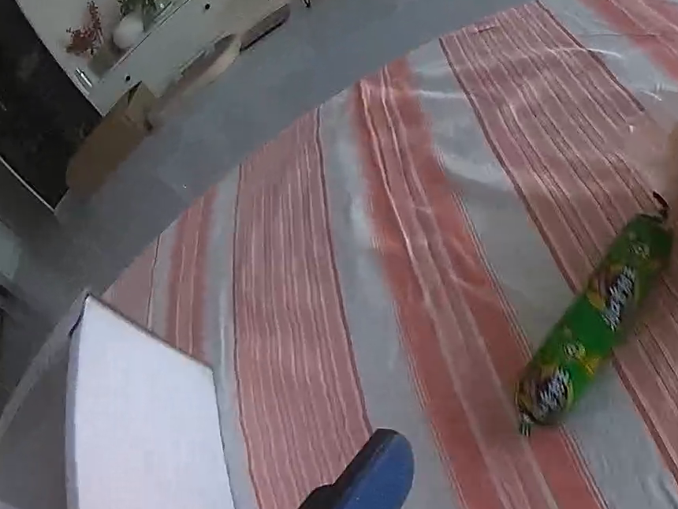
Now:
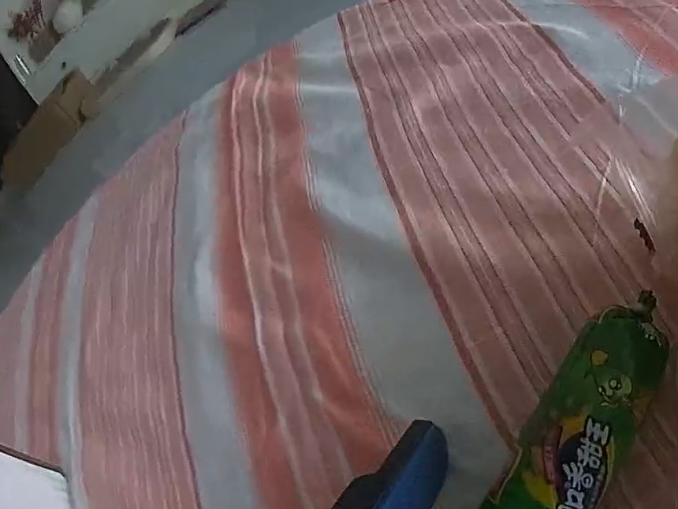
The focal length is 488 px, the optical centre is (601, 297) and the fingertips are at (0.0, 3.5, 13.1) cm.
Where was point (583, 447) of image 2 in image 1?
[621, 280]
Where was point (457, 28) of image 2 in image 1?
[533, 52]
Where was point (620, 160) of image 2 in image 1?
[644, 139]
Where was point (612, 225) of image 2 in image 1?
[640, 174]
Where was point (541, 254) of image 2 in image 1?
[597, 192]
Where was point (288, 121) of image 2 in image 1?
[413, 116]
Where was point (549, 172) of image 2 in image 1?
[601, 145]
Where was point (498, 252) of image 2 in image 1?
[572, 193]
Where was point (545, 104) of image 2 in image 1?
[597, 103]
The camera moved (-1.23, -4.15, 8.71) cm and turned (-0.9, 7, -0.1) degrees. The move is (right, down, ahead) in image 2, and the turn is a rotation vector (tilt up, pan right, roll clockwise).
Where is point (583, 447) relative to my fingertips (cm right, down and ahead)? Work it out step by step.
In image 1: (621, 280)
Lens distortion: small
Without the rotation = (621, 280) rotated by (0.9, -7, 0.1) degrees = (561, 272)
Parallax in y = 272 - 447 = -175 px
Pixels from centre = 272 - 297 = -25 px
Depth = (focal length * move down - pixels from centre * move ahead) / parallax = (488 * (-4.15) - (-25) * 8.71) / (-175) = (-2025.2 - (-217.75)) / (-175) = -1807.45 / (-175) = 10.3 cm
Right of the camera = (x - centre x) * depth / focal length = (583 - 601) * 10.3 / 488 = -0.4 cm
Down from the camera = (y - centre y) * depth / focal length = (447 - 297) * 10.3 / 488 = 3.2 cm
From the fingertips = (right, down, depth) - fingertips = (-0.4, 3.2, 10.3) - (0.0, 3.5, 13.1) = (-0.4, -0.3, -2.8) cm
Between the fingers? maybe
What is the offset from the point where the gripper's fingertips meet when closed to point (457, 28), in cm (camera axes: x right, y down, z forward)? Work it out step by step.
In image 1: (533, 52)
Lens distortion: too large to triangulate
Estimated depth: about 19.8 cm
Right of the camera: about -6.8 cm
Down from the camera: about -12.7 cm
From the fingertips = (right, down, depth) - fingertips = (-6.8, -12.7, 19.8) - (0.0, 3.5, 13.1) = (-6.8, -16.2, 6.7) cm
Between the fingers? no
